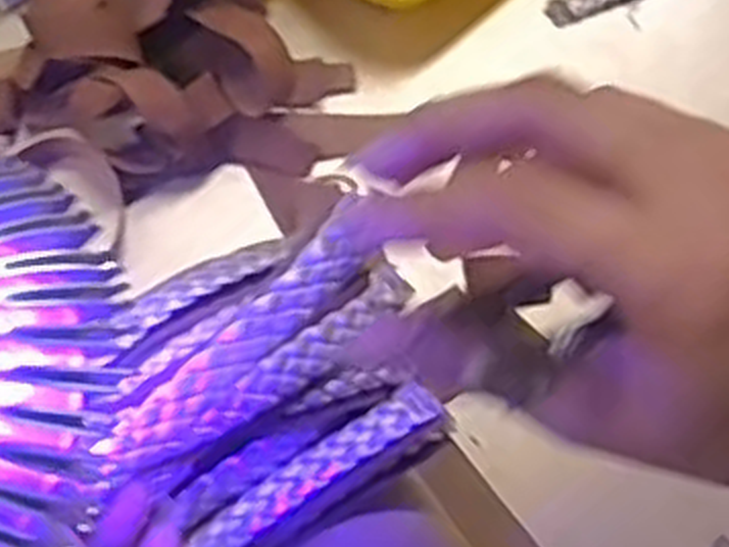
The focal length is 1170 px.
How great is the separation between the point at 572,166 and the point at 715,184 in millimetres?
31

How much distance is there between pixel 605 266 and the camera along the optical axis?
0.807ft

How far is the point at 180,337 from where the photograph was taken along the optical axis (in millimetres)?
357

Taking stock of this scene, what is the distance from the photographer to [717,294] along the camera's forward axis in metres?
0.24

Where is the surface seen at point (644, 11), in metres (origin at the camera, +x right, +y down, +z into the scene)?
(0.129, -0.122, 0.552)

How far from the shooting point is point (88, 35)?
1.586 feet

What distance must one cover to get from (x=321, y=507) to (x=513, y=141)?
0.14m

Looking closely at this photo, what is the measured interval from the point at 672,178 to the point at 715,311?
0.03 meters

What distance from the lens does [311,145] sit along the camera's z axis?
50.8 centimetres

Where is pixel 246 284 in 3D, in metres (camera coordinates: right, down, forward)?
(-0.038, 0.004, 0.372)

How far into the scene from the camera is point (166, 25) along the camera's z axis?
0.50 meters

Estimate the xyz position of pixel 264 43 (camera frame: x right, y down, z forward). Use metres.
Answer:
(-0.042, -0.096, 0.487)

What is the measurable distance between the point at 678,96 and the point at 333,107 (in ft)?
0.52

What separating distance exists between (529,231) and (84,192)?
300 millimetres

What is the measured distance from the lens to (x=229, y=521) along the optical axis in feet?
1.11

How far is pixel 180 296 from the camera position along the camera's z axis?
36.2 cm

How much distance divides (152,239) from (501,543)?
19.0cm

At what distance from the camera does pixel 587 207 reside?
0.810 ft
